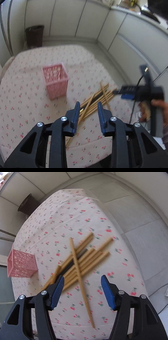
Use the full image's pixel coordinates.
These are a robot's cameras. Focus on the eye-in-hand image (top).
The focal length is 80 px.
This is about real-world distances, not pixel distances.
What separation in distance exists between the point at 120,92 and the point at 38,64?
386mm

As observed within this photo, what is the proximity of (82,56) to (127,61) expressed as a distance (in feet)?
1.930

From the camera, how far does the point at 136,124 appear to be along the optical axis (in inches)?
2.41

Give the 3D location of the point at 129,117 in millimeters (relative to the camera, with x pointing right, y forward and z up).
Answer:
(207, 303, -158)

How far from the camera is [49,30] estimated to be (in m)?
0.871

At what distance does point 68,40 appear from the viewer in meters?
1.127

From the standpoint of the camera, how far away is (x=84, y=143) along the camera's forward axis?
0.210m

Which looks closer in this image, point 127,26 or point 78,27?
point 127,26

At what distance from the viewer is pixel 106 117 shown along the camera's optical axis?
0.273 feet

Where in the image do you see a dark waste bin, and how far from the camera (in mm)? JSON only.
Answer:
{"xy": [34, 36], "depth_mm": 646}

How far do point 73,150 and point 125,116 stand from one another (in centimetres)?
25.8

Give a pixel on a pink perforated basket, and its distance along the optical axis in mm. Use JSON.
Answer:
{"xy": [55, 81], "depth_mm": 204}

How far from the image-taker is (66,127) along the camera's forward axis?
71mm

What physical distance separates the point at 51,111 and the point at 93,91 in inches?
7.58

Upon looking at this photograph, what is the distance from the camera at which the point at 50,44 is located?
0.953 m

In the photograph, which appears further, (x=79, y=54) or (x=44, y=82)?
(x=79, y=54)

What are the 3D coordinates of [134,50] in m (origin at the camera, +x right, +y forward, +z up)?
(0.518, 0.653, 0.351)

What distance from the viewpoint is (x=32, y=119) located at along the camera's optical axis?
0.213m

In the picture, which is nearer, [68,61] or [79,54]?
[68,61]
